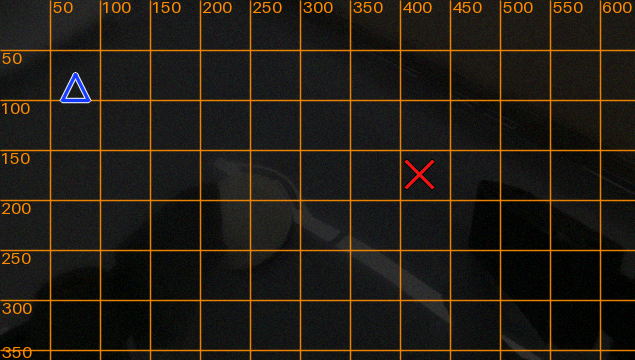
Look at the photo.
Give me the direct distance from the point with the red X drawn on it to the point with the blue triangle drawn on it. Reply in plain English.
The point with the blue triangle drawn on it lies at a distance from the point with the red X drawn on it of about 16.8 cm.
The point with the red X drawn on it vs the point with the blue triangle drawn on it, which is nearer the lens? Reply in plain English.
Of the point with the blue triangle drawn on it and the point with the red X drawn on it, the one nearer the lens is the point with the red X drawn on it.
